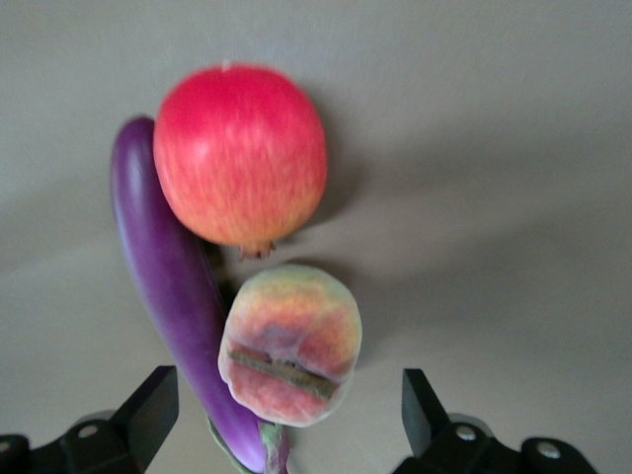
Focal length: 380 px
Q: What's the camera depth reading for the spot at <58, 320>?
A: Roughly 0.253 metres from the viewpoint.
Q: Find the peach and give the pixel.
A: <290, 343>
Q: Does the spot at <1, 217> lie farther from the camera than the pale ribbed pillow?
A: I can't find the pale ribbed pillow in this picture.
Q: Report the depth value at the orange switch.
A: The camera can't see the orange switch from here.
